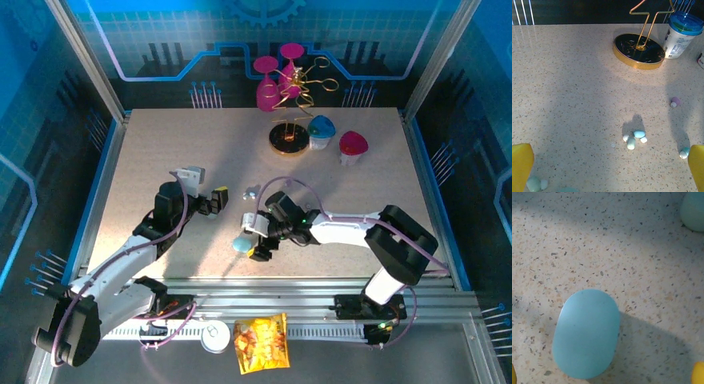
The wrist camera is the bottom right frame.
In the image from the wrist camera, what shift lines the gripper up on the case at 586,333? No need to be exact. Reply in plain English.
Adjust 10 millimeters to the left and 5 millimeters up.

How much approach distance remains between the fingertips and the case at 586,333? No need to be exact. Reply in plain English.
26 millimeters from the fingertips.

